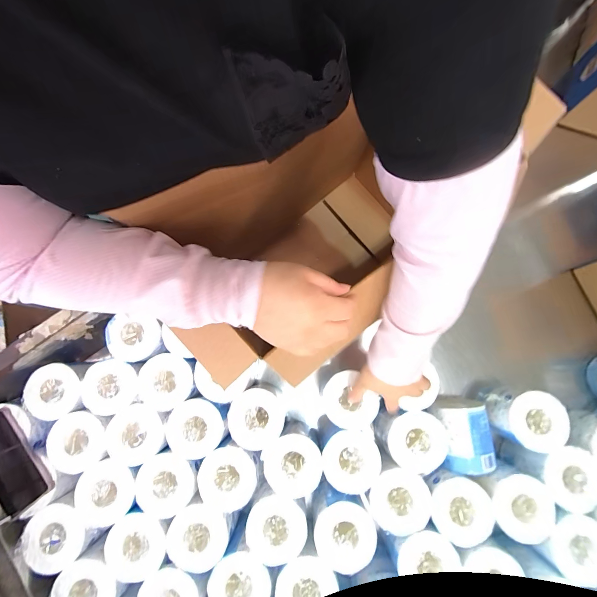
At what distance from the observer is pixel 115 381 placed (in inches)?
20.07

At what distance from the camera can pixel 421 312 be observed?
0.308 metres

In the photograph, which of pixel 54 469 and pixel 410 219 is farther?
pixel 54 469

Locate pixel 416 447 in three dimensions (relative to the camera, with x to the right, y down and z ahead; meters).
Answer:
(0.201, 0.253, 0.482)

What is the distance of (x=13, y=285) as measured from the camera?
0.240m

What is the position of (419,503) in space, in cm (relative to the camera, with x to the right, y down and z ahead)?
(19.9, 33.7, 46.7)

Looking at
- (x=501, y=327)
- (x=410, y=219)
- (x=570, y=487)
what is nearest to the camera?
(x=410, y=219)

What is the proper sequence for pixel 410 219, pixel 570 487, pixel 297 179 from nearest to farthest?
pixel 410 219 → pixel 297 179 → pixel 570 487

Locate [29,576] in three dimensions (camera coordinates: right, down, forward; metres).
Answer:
(-0.432, 0.446, 0.455)

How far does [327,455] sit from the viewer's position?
1.588ft

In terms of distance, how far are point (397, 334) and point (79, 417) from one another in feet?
1.813

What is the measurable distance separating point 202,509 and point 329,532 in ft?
0.693

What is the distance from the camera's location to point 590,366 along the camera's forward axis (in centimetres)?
61.2

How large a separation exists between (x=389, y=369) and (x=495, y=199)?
240mm

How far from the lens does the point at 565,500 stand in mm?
466

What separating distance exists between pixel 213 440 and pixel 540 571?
571 mm

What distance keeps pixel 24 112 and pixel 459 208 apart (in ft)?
0.897

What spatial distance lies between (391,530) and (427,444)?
0.147m

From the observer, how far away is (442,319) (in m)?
0.318

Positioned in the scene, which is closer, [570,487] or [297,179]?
[297,179]

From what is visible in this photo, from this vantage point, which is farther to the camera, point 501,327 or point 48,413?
point 501,327

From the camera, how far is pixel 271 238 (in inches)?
23.94

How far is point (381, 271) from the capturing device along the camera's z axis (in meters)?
0.333
